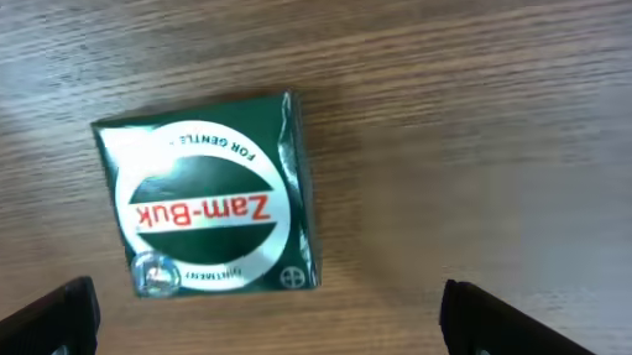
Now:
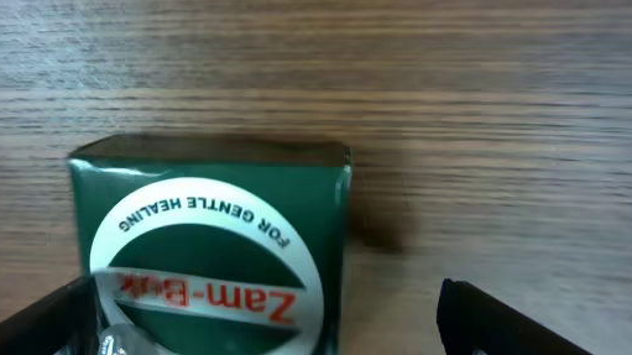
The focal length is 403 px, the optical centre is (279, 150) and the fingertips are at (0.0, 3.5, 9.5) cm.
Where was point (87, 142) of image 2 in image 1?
[104, 118]
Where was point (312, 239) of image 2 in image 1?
[271, 151]
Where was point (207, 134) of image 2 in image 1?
[191, 98]
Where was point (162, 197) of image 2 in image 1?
[160, 140]
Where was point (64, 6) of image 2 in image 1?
[74, 23]
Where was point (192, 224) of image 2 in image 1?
[184, 157]
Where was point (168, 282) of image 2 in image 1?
[174, 208]
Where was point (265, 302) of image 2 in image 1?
[246, 206]
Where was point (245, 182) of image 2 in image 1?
[217, 117]
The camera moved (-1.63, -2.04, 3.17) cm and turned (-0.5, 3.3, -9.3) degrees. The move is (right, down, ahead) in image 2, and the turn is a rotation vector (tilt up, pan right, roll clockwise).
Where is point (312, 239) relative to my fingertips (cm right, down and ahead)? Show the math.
Same point in image 1: (271, 151)
Lens distortion: small
Without the rotation = (271, 151) rotated by (0.5, -3.3, 9.3) degrees = (248, 144)
Parallax in y = 144 - 239 = -95 px
Pixels from centre = 144 - 150 = -6 px
Depth = (focal length * move down - pixels from centre * move ahead) / parallax = (403 * (-2.04) - (-6) * 3.17) / (-95) = (-822.12 - (-19.02)) / (-95) = -803.1 / (-95) = 8.5 cm
Right of the camera = (x - centre x) * depth / focal length = (312 - 279) * 8.5 / 403 = 0.7 cm
Down from the camera = (y - centre y) * depth / focal length = (239 - 150) * 8.5 / 403 = 1.9 cm
Offset = (right, down, depth) - fingertips = (0.7, 1.9, 8.5) - (0.0, 3.5, 9.5) = (0.7, -1.6, -1.0) cm
Between the fingers? no
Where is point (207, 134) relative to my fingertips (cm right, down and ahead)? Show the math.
Same point in image 1: (191, 98)
Lens distortion: small
Without the rotation = (191, 98) rotated by (0.5, -3.3, 9.3) degrees = (176, 78)
Parallax in y = 78 - 134 = -56 px
Pixels from centre = 78 - 150 = -72 px
Depth = (focal length * move down - pixels from centre * move ahead) / parallax = (403 * (-2.04) - (-72) * 3.17) / (-56) = (-822.12 - (-228.24)) / (-56) = -593.88 / (-56) = 10.6 cm
Right of the camera = (x - centre x) * depth / focal length = (207 - 279) * 10.6 / 403 = -1.9 cm
Down from the camera = (y - centre y) * depth / focal length = (134 - 150) * 10.6 / 403 = -0.4 cm
Offset = (right, down, depth) - fingertips = (-1.9, -0.4, 10.6) - (0.0, 3.5, 9.5) = (-1.9, -3.9, 1.1) cm
Between the fingers? no
